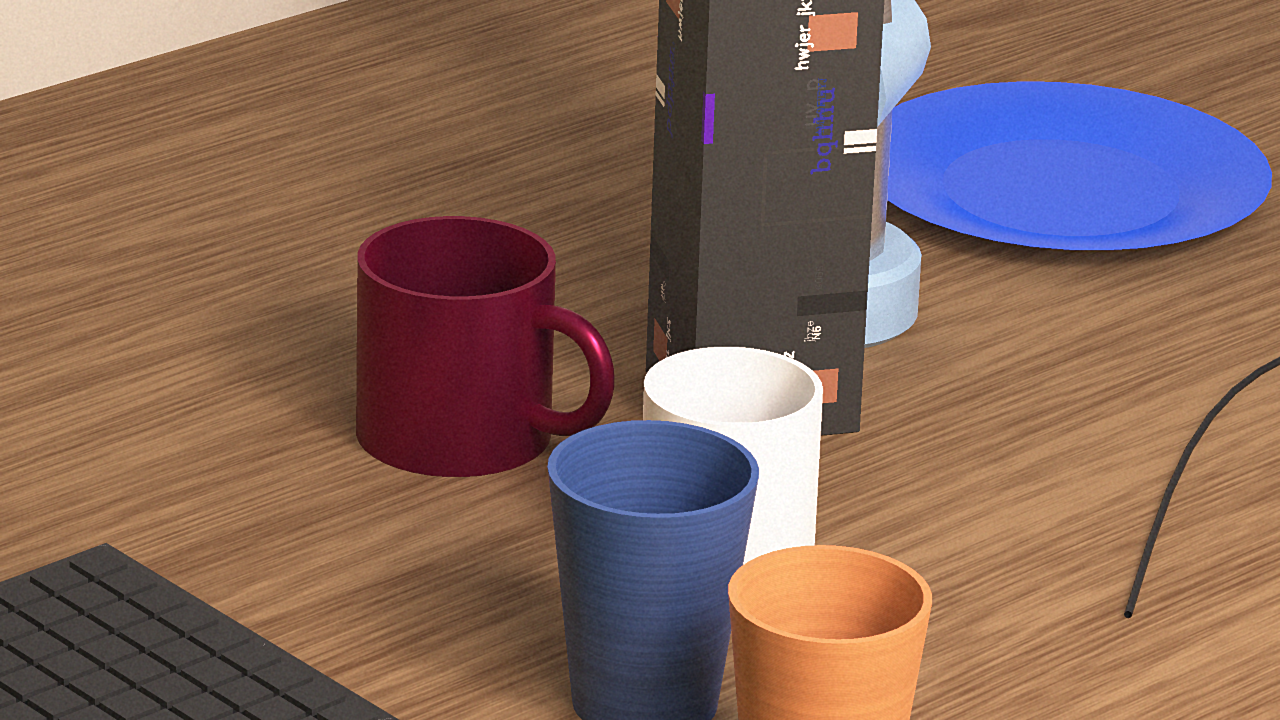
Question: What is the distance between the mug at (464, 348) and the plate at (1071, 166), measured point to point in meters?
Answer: 0.43 meters

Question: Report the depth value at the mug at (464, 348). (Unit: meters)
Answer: 2.03 meters

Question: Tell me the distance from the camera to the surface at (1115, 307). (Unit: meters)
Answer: 2.22 meters

